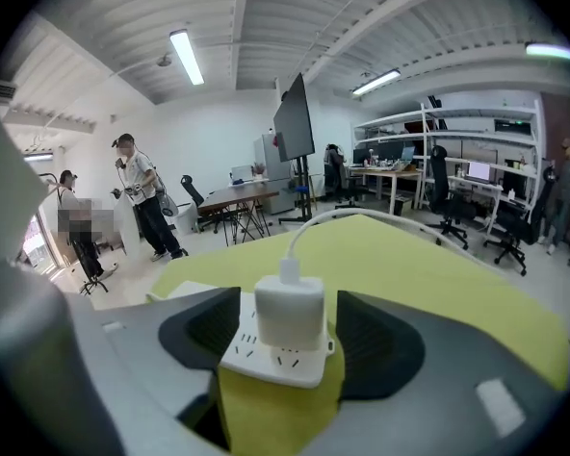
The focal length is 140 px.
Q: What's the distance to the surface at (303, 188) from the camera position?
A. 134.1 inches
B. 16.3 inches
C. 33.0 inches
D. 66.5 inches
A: D
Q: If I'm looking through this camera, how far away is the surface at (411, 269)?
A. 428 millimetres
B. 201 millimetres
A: B
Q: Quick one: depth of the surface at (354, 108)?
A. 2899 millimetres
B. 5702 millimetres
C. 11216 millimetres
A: A
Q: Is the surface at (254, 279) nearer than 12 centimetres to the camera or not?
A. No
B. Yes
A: A
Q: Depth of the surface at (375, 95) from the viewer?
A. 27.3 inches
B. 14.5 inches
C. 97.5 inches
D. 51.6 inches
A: C
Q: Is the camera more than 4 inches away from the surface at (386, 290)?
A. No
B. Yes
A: B
